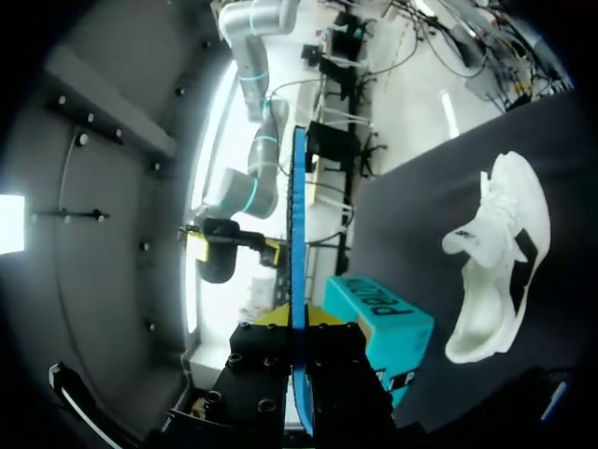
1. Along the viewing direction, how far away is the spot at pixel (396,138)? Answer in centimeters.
182.1 cm
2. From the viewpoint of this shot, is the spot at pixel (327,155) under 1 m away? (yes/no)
No
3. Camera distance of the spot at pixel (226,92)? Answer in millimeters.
2696 mm
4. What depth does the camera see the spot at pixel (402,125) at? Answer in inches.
66.3 in
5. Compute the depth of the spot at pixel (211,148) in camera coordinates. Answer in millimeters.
2771 mm
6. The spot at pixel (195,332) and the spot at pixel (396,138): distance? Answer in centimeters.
449.2 cm
